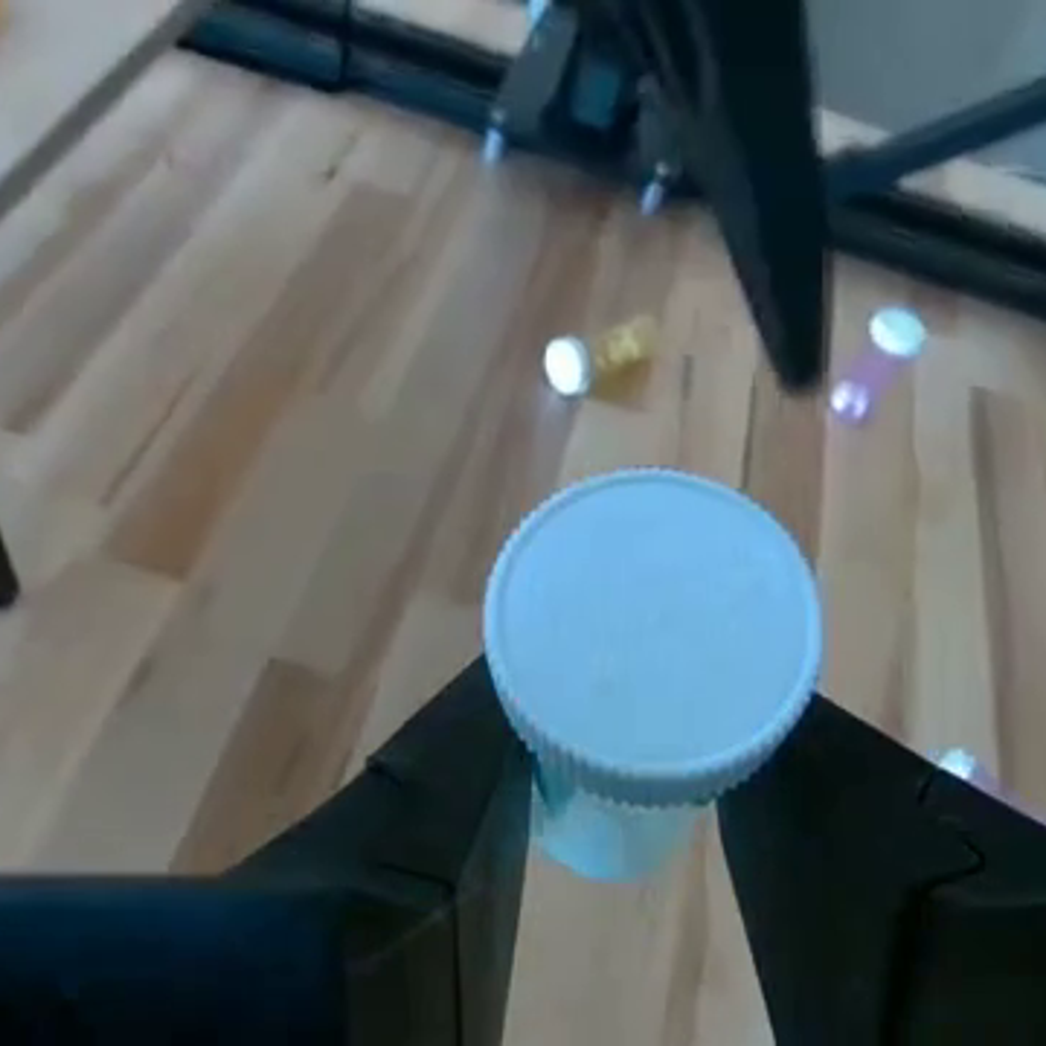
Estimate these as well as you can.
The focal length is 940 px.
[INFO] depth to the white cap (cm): 7
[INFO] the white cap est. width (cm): 3
